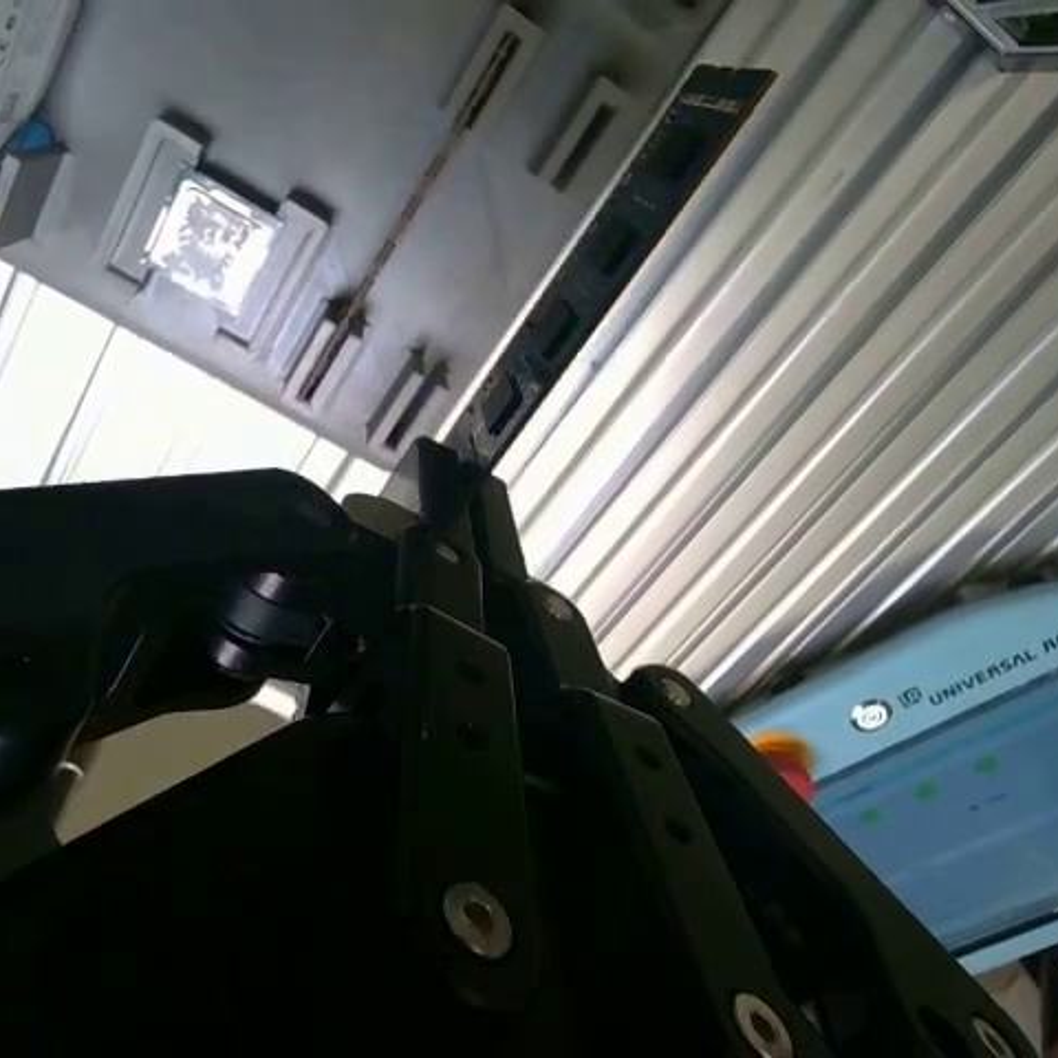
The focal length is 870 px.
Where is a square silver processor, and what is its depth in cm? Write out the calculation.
Position in the image: (210, 243)
Endpoints: (161, 216), (260, 268)
Span in pixels = sqrt((260 - 161)^2 + (268 - 216)^2) = 112 px
Physical span ≈ 3.6 cm
Distance = focal length * physical span / span in pixels = 870 * 3.6 / 112 = 28.0 cm
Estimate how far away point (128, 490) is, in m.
0.10
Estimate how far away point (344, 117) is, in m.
0.28
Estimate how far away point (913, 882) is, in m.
0.42
